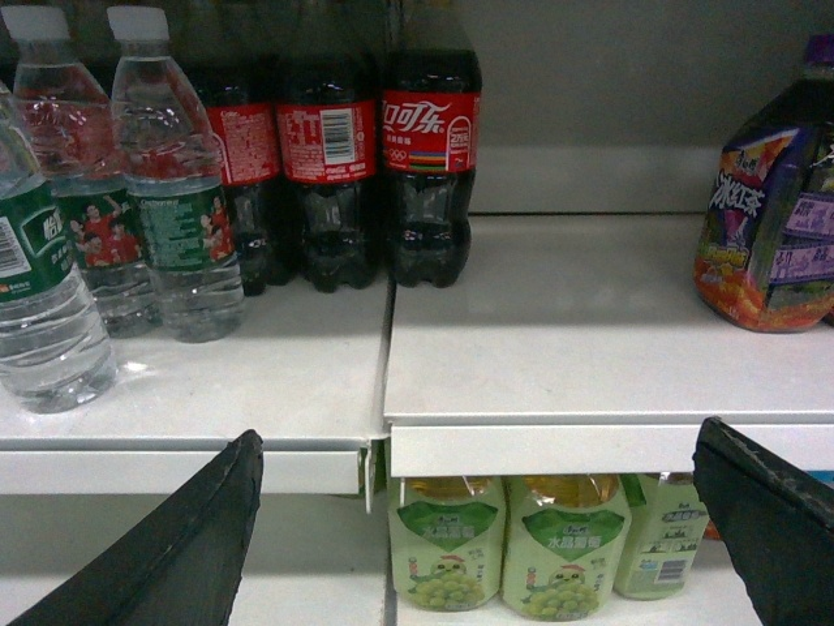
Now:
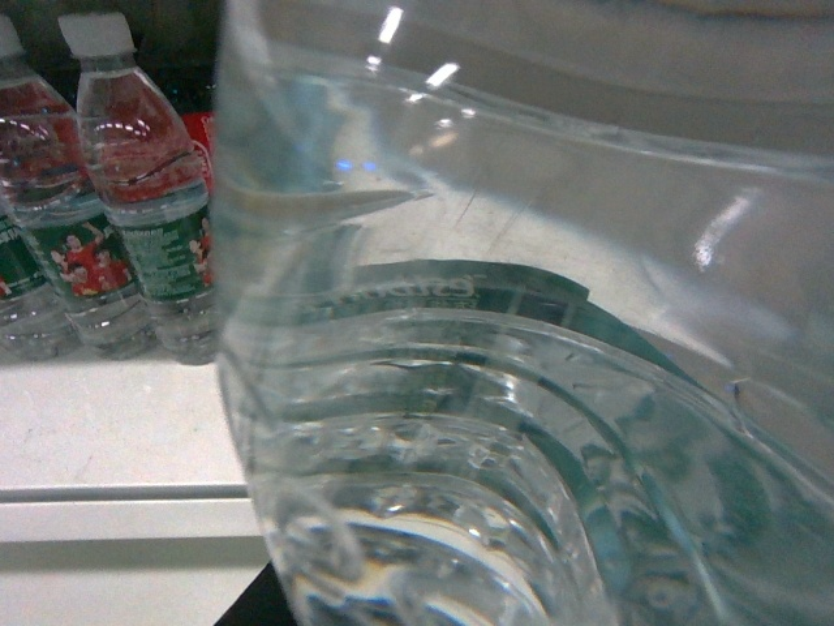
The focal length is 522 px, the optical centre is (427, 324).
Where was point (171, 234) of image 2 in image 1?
[185, 206]
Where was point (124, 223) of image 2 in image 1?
[143, 193]
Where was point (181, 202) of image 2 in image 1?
[198, 178]
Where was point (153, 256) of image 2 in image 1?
[166, 226]
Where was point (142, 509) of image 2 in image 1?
[136, 461]
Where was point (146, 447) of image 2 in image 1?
[143, 408]
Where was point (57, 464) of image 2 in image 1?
[56, 420]
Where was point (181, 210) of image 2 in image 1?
[197, 186]
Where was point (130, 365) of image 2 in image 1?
[132, 342]
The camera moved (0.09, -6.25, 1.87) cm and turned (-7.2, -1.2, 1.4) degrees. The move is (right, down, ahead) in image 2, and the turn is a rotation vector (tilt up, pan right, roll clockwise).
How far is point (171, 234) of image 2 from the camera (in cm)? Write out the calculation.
In image 1: (185, 206)
Lens distortion: small
With the camera's turn undone = (185, 206) rotated by (7.2, 1.2, -1.4) degrees = (186, 142)
Parallax in y = 142 − 234 = -92 px
Pixels from centre = 142 − 324 = -182 px
Depth = (focal length × move down − pixels from centre × move ahead) ÷ parallax = (522 × (-6.25) − (-182) × 1.87) ÷ (-92) = (-3262.5 − (-340.34)) ÷ (-92) = -2922.16 ÷ (-92) = 31.8 cm
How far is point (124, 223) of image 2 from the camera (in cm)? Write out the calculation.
In image 1: (143, 193)
Lens distortion: small
With the camera's turn undone = (143, 193) rotated by (7.2, 1.2, -1.4) degrees = (142, 130)
Parallax in y = 130 − 223 = -93 px
Pixels from centre = 130 − 324 = -194 px
Depth = (focal length × move down − pixels from centre × move ahead) ÷ parallax = (522 × (-6.25) − (-194) × 1.87) ÷ (-93) = (-3262.5 − (-362.78)) ÷ (-93) = -2899.72 ÷ (-93) = 31.2 cm
